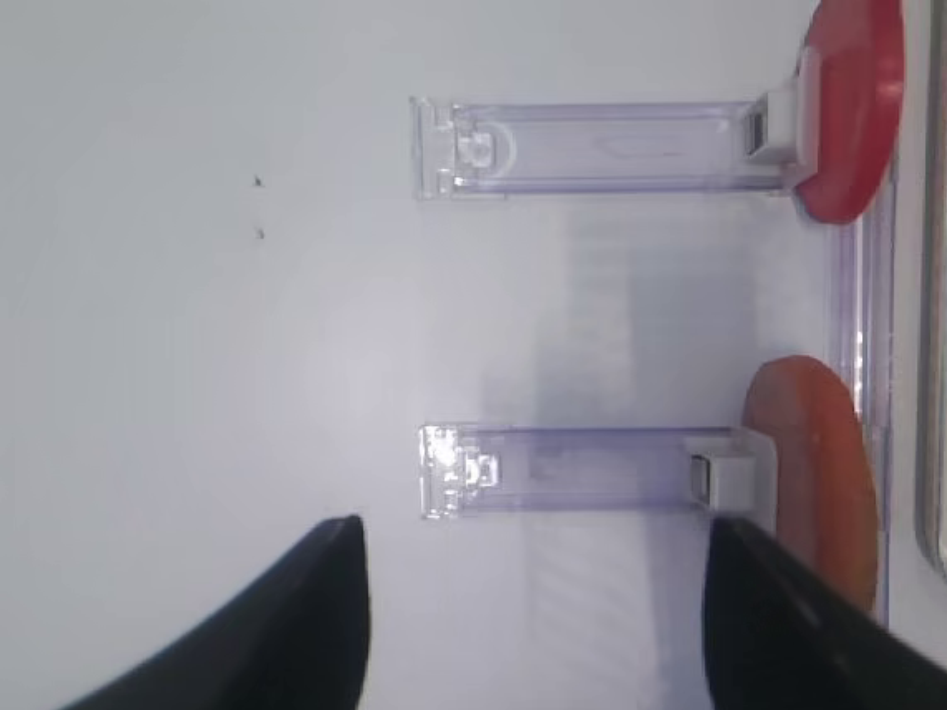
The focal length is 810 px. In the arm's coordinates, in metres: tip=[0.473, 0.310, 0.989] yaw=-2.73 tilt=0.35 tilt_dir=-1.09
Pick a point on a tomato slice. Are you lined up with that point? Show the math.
Tomato slice: pixel (849, 108)
Where the gripper would land: (543, 418)
Gap right in the picture ≈ 0.097 m
Gap up in the picture ≈ 0.104 m
Picture right, in the arm's axes = (cos(yaw), sin(yaw)) = (cos(-2.73), sin(-2.73)) = (-0.916, -0.400)
Picture up, in the arm's axes = (-sin(yaw), cos(yaw)) = (0.400, -0.916)
Move = gap right * picture right + gap up * picture up = 0.097 * (-0.916, -0.400) + 0.104 * (0.400, -0.916) = (-0.047, -0.134) m
Target = tip + move = (0.473, 0.310) + (-0.047, -0.134) = (0.426, 0.176) m
Distance to move = sqrt((-0.047)^2 + (-0.134)^2) = 0.142 m
Lined up (within 0.02 m)? 0.142 >= 0.02, so no
